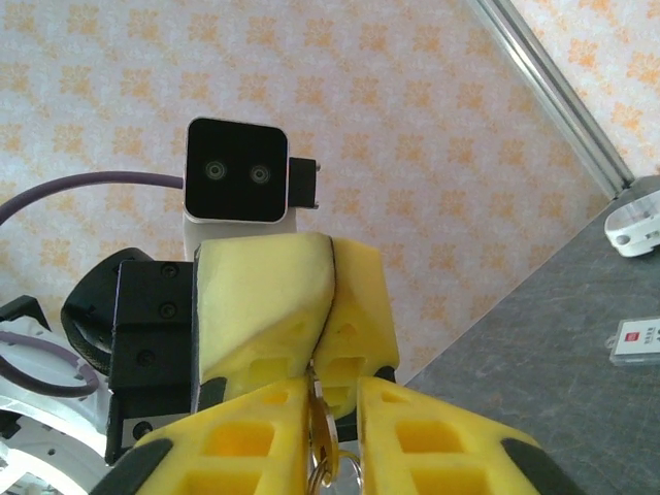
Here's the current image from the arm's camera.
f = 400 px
How much farther into the scene does point (322, 146) lie than the key at (322, 433)? [cm] Answer in JSON.
Answer:
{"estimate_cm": 59.5}
need distance point (191, 94) to the key at (322, 433)
[cm] Answer in JSON.
Answer:
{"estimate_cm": 67.7}
Camera-to-point (315, 24) range? [cm] Answer in JSON.
Answer:
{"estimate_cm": 66.8}
Who's closer to the camera, point (599, 229) or point (535, 350)? Answer in JSON.
Answer:
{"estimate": "point (535, 350)"}
